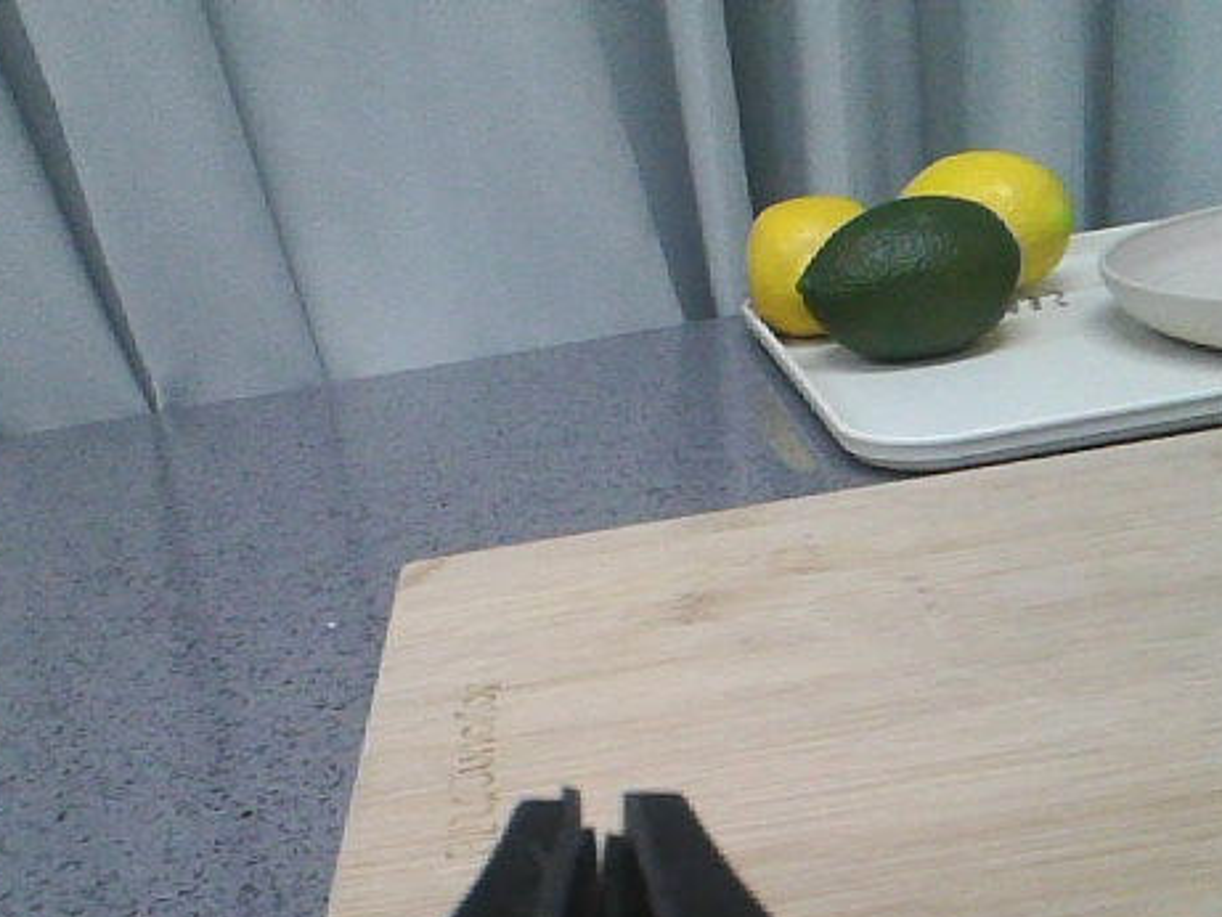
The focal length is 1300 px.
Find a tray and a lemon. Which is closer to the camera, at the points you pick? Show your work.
Tray: pixel (1069, 372), depth ~ 49.3 cm
Lemon: pixel (1016, 186), depth ~ 57.6 cm
Comparison: 49.3 < 57.6
Closer to the camera: tray
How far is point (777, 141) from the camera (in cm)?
68.4
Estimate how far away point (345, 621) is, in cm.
39.2
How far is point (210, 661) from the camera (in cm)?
38.2
